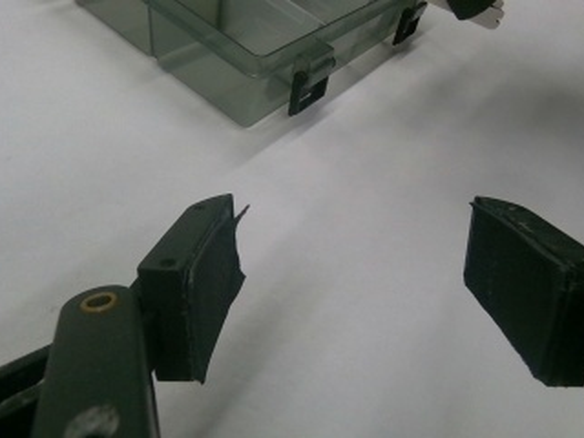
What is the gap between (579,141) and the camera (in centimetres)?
26.4

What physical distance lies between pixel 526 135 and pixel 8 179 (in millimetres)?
283

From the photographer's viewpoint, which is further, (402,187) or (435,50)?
(435,50)

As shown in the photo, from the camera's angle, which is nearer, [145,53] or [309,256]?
[309,256]

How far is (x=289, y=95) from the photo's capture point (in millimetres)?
201

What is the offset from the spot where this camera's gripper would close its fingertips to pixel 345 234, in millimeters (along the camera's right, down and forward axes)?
(9, 5, 65)

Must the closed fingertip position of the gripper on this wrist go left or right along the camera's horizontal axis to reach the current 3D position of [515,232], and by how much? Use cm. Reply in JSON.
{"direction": "right", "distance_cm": 3.2}

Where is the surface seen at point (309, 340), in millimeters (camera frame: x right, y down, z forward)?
(7, 45, 146)

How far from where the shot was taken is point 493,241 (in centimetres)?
9.0

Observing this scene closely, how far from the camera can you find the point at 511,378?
6.12 inches

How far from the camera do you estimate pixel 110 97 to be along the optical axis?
0.616 feet

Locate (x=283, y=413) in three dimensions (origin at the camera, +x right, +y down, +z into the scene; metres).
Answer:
(-0.003, 0.064, 0.130)

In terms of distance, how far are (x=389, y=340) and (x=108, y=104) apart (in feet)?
0.527

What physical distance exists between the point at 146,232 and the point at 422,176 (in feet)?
0.456

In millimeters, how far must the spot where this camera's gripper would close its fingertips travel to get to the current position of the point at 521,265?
45

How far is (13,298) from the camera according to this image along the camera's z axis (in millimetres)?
132

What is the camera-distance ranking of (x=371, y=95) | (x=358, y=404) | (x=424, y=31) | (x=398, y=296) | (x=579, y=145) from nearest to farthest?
1. (x=358, y=404)
2. (x=398, y=296)
3. (x=371, y=95)
4. (x=579, y=145)
5. (x=424, y=31)

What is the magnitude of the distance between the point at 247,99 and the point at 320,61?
0.040m

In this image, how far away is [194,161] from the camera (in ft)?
0.585

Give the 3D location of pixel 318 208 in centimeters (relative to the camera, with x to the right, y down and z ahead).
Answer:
(1.2, -0.5, 18.0)

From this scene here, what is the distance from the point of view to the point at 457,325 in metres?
0.163

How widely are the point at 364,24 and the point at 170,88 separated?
0.110 m

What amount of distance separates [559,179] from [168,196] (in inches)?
8.95

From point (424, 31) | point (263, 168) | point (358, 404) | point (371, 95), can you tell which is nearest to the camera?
point (358, 404)

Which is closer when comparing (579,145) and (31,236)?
(31,236)

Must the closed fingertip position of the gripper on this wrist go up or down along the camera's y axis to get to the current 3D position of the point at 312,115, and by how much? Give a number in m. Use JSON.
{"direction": "up", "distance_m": 0.058}

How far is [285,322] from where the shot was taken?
0.483ft
